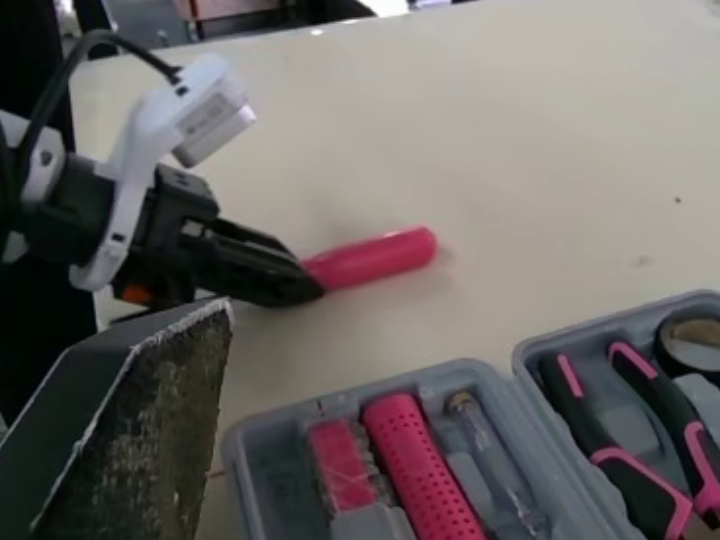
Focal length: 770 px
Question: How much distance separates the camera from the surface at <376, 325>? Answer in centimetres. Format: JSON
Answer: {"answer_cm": 39.0}

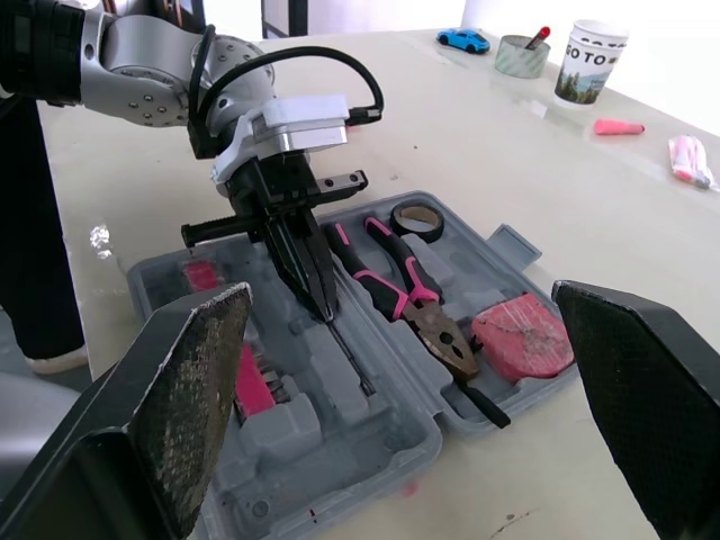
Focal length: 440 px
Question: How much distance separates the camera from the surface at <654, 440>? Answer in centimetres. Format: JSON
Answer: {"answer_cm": 6.8}

